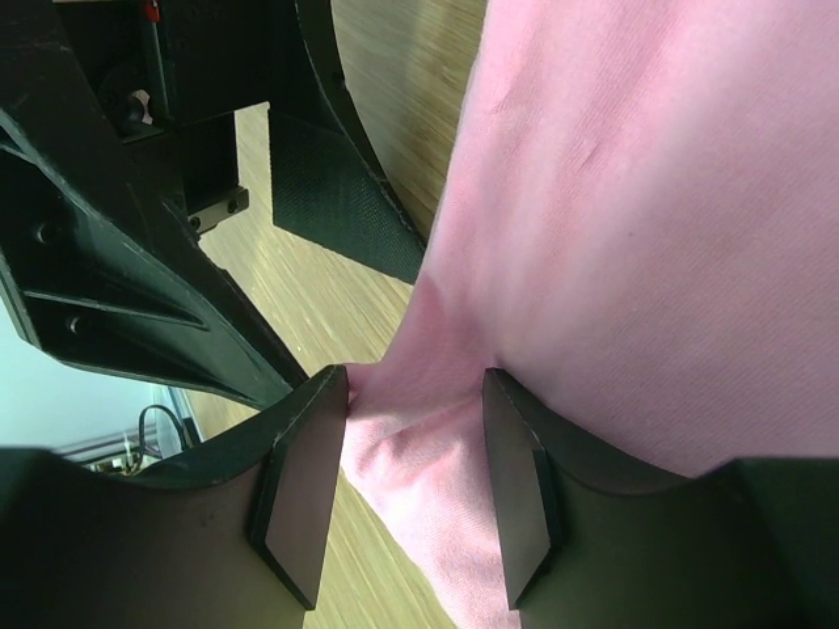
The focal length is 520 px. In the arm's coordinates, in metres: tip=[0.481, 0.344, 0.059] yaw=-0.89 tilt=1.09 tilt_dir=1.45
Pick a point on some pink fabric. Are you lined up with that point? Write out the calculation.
Pink fabric: at (633, 252)
Where the gripper would land if lowered straight down: (411, 375)
Offset right in the picture ≈ 0.057 m
Offset up in the picture ≈ 0.039 m
Picture right, in the arm's axes = (cos(yaw), sin(yaw)) = (cos(-0.89), sin(-0.89)) = (0.629, -0.777)
Picture up, in the arm's axes = (-sin(yaw), cos(yaw)) = (0.777, 0.629)
Move = offset right * picture right + offset up * picture up = 0.057 * (0.629, -0.777) + 0.039 * (0.777, 0.629) = (0.066, -0.020) m
Goal = tip + move = (0.481, 0.344) + (0.066, -0.020) = (0.547, 0.324) m
Length of the move = sqrt(0.066^2 + (-0.020)^2) = 0.069 m
Lined up (within 0.02 m)? 0.069 >= 0.02, so no
